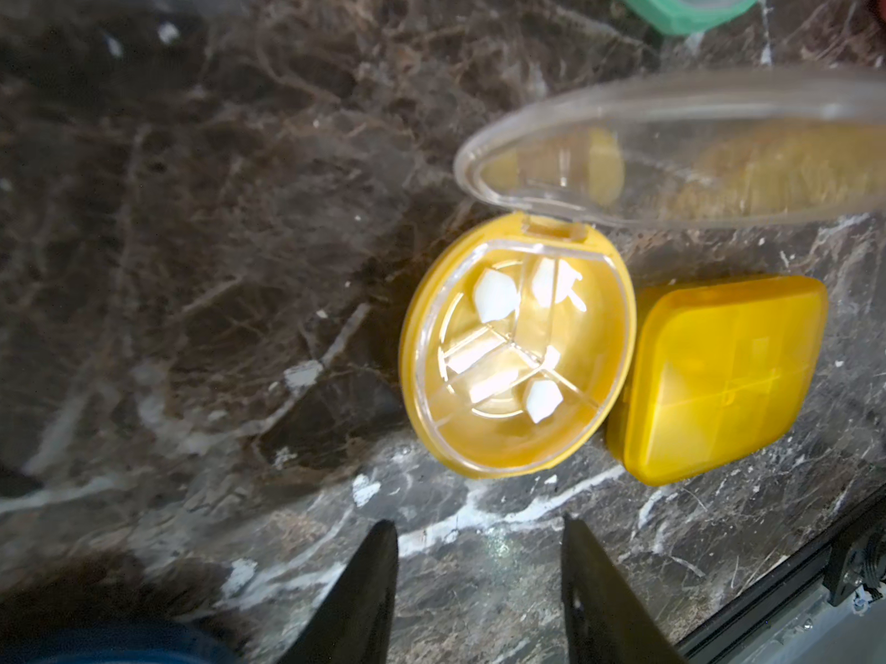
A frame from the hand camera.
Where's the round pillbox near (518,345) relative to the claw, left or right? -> The side of the gripper that the round pillbox near (518,345) is on is the right.
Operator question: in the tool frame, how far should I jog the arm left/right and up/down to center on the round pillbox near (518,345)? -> Aligning the claw with the round pillbox near (518,345) in the tool frame takes 1.2 cm right and 3.5 cm up.
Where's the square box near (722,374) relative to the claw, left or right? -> The side of the gripper that the square box near (722,374) is on is the right.
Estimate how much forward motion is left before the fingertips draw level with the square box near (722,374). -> Ignoring sideways offset, the square box near (722,374) is ahead of the fingertips along the gripper's axis by 5.1 cm.
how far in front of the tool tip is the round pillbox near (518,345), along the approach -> Depth-wise, along the approach, the round pillbox near (518,345) lies in front of the fingers by 3.5 cm.
